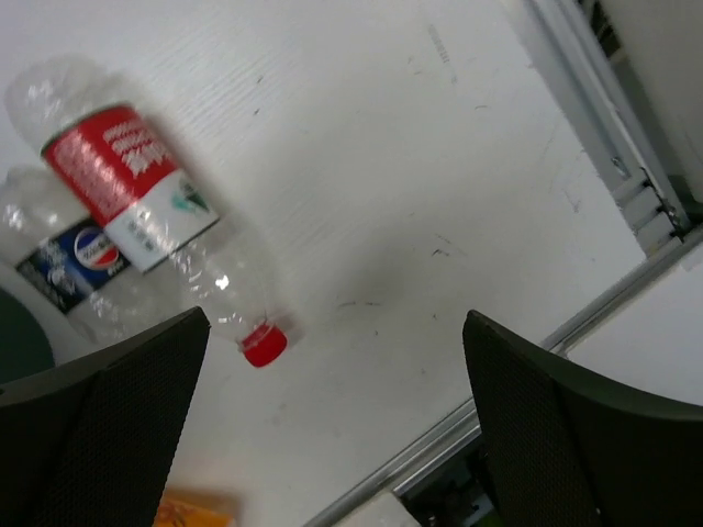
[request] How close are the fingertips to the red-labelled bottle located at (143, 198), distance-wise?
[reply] 167 mm
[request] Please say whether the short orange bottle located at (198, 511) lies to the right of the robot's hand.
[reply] No
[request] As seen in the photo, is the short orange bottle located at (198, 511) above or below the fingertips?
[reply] Below
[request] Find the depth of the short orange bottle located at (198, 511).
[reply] 360 mm
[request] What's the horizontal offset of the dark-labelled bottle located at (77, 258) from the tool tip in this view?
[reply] 166 mm left
